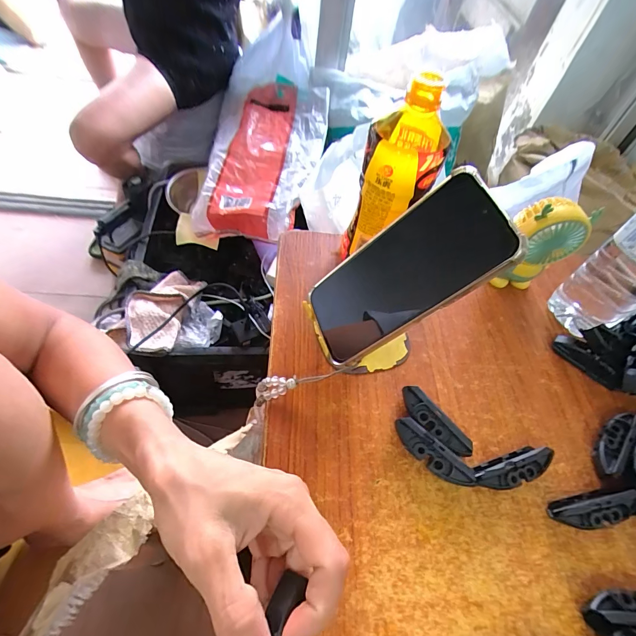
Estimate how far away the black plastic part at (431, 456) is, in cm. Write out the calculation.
Edges: (395, 421), (475, 486)
True size ~ 8.3 cm
Size in pixels = sqrt((475 - 395)**2 + (486 - 421)**2) = 103 px
Focal length ~ 360 px
Distance from the camera = focal length * true size / size in pixels = 360 * 8.3 / 103 = 29.0 cm
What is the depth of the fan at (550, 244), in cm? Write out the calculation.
Edges: (558, 196), (523, 289)
True size ~ 10.6 cm
Size in pixels = sqrt((558 - 523)**2 + (289 - 196)**2) = 99 px
Distance from the camera = focal length * true size / size in pixels = 360 * 10.6 / 99 = 38.5 cm
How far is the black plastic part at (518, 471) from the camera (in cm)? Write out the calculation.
Edges: (476, 484), (553, 454)
True size ~ 6.7 cm
Size in pixels = sqrt((553 - 476)**2 + (484 - 454)**2) = 83 px
Distance from the camera = focal length * true size / size in pixels = 360 * 6.7 / 83 = 29.1 cm
